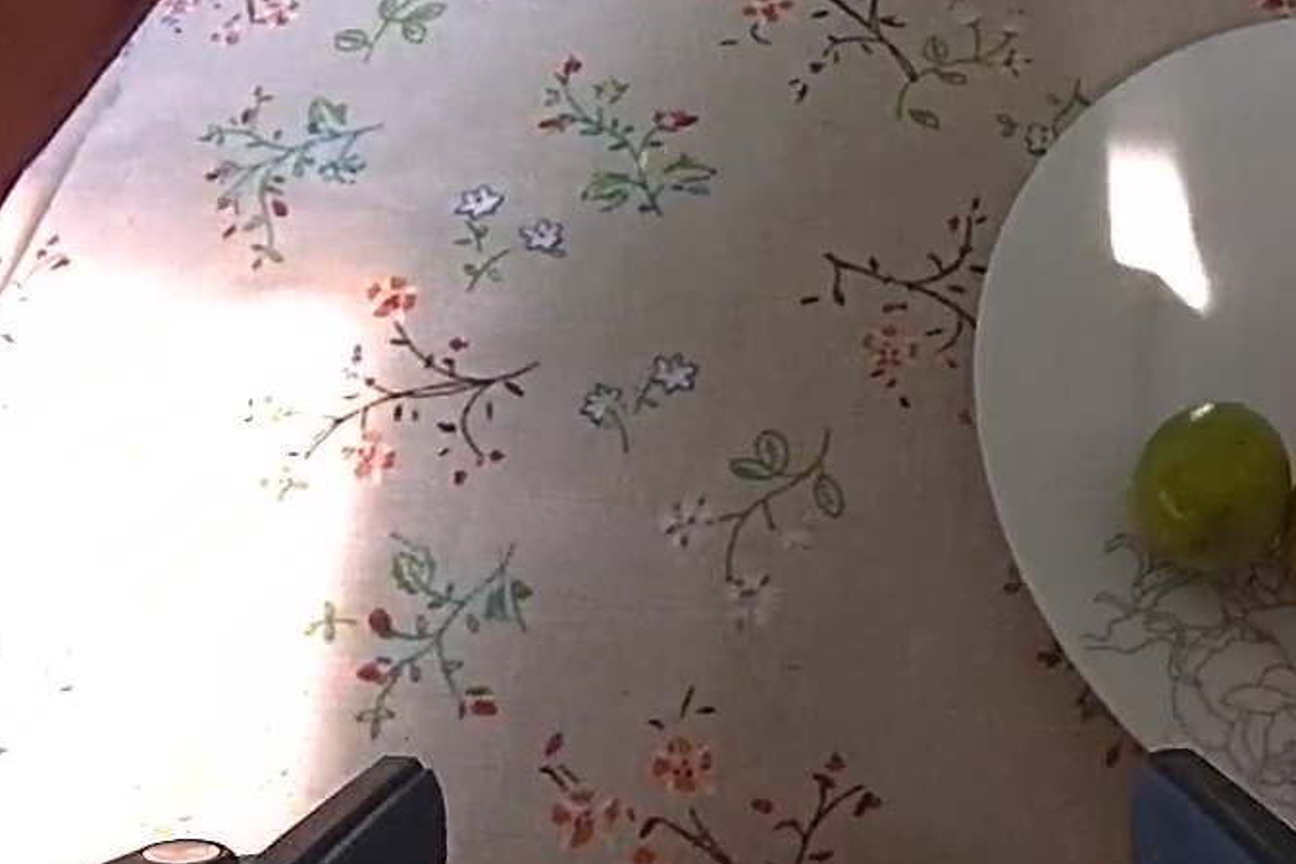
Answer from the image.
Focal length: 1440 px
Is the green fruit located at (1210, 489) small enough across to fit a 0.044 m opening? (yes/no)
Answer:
Yes.
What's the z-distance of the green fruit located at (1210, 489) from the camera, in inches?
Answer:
Approximately 9.0 in.
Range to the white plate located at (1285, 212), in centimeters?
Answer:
Approximately 28.8 cm.
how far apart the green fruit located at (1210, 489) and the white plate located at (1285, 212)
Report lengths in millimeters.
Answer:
Approximately 90 mm.
